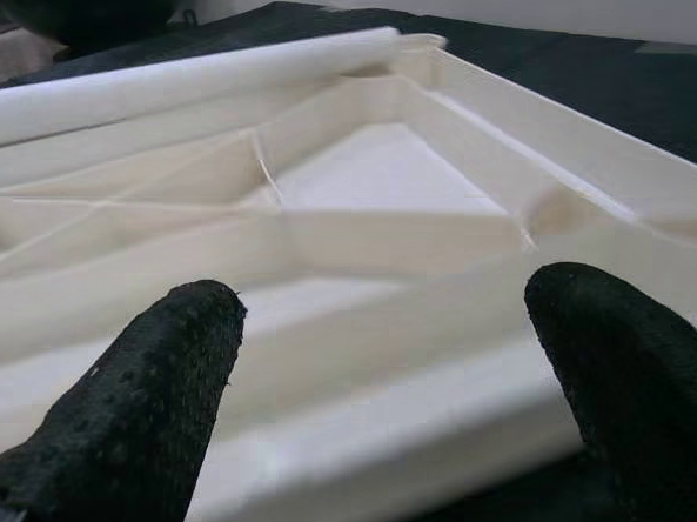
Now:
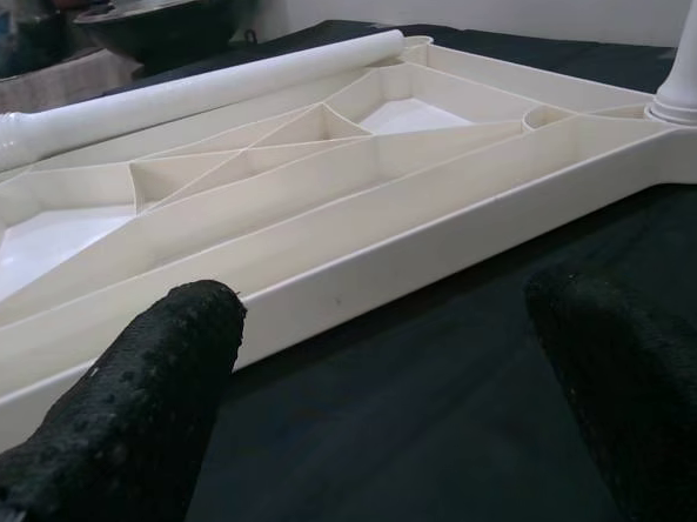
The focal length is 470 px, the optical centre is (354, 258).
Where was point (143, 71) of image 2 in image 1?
[68, 53]
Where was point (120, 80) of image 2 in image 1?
[43, 63]
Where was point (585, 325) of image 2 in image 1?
on the gripper
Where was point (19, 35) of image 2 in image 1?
out of view
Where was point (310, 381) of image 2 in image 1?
out of view
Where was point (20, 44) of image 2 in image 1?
out of view
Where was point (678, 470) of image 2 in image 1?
on the gripper
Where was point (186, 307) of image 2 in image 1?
on the gripper
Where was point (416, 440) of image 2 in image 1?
out of view
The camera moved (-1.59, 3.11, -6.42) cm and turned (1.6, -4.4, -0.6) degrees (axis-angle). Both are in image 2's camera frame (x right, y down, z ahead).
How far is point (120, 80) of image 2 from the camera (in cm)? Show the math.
Match in image 1: (43, 63)
Lens distortion: small
Corrected for the turn = (43, 63) rotated by (-1.6, 4.4, 0.6) degrees = (97, 84)
Shift in x = 97 − 120 = -23 px
Pixels from centre = 97 − 354 = -257 px
Depth = (focal length × move right − pixels from centre × move ahead) ÷ shift = (470 × (-1.59) − (-257) × (-6.42)) ÷ (-23) = (-747.3 − 1649.94) ÷ (-23) = -2397.24 ÷ (-23) = 104.2 cm
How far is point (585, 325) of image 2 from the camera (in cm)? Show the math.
Match in image 1: it moves with the camera, so can't triangulate
Depth ≈ 7.9 cm
